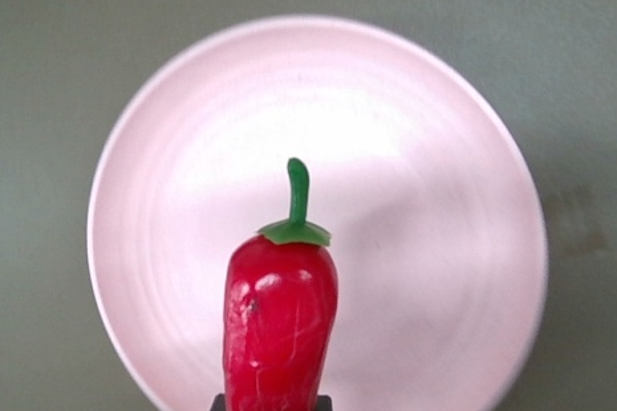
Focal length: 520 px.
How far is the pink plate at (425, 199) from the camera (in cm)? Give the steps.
Actual size ≈ 19.2 cm
Opposite edges: (92, 195), (546, 276)
Apparent size = √((546 - 92)² + (276 - 195)²) = 461 px
Depth = focal length · actual size / apparent size = 520 · 19.2 / 461 = 21.7 cm
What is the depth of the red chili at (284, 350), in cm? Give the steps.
Actual size ≈ 2.6 cm
Opposite edges: (223, 349), (324, 352)
Apparent size = √((324 - 223)² + (352 - 349)²) = 101 px
Depth = focal length · actual size / apparent size = 520 · 2.6 / 101 = 13.4 cm
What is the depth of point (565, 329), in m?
0.219
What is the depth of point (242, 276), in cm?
12.8
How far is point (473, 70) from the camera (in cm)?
21.2
